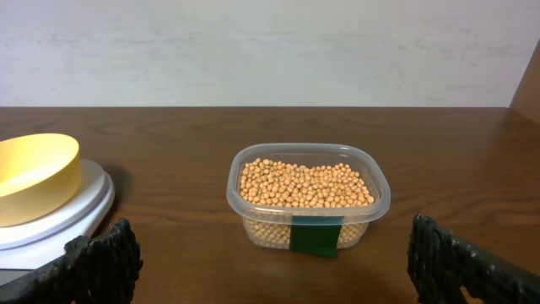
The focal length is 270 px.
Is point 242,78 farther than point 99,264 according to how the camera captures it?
Yes

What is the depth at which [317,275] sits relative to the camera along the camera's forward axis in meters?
0.27

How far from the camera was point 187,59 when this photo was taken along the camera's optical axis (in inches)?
22.06

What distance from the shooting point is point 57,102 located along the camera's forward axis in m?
0.61

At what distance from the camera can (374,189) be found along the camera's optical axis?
0.28 metres

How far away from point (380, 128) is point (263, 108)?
0.25 metres

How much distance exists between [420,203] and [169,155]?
375 mm

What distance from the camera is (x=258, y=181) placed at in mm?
292

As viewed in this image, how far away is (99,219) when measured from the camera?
30.3cm

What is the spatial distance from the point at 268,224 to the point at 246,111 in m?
0.38

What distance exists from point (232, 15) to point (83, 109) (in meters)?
0.40

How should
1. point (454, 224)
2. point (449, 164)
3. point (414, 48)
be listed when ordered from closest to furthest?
point (454, 224)
point (449, 164)
point (414, 48)

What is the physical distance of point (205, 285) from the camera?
0.26m

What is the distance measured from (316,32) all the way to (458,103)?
367 millimetres

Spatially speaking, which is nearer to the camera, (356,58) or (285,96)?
(356,58)

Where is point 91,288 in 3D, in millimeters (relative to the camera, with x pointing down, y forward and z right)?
(34, 68, -44)

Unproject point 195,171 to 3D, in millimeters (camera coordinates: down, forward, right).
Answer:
(32, 410, -108)

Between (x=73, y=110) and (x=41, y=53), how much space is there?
0.12m

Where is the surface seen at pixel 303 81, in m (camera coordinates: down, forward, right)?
(-0.148, 0.589, 0.077)

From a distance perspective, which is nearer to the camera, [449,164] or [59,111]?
[449,164]

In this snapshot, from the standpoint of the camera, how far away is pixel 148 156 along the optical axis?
1.462ft

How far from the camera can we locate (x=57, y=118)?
57.2 cm

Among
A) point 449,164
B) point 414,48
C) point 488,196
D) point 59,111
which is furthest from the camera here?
point 59,111
